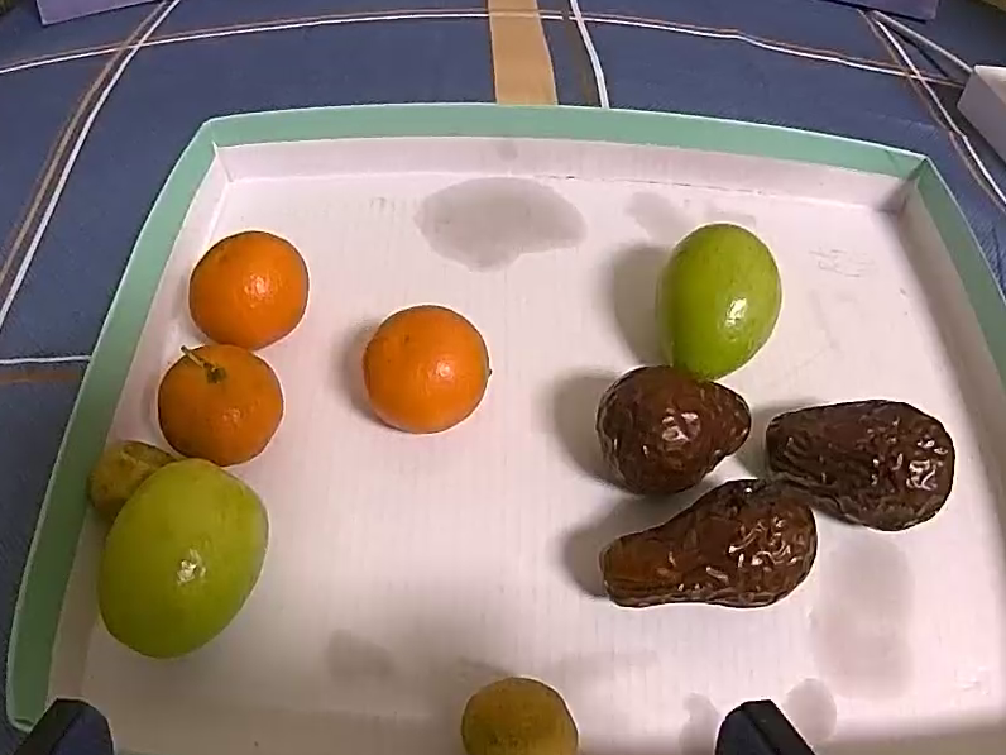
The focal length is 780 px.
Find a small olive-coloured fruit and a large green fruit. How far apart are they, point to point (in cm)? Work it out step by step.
Small olive-coloured fruit: pixel (521, 732), depth ≈ 16.4 cm
Large green fruit: pixel (183, 550), depth ≈ 17.4 cm
Gap across the image ≈ 8.6 cm
Depth gap = 17.4 - 16.4 = 1.0 cm
Straight-line distance = √(gap across the image² + depth gap²) = √(8.6² + 1.0²) = 8.7 cm
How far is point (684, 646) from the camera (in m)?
0.187
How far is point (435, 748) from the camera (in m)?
0.182
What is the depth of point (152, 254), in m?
0.241
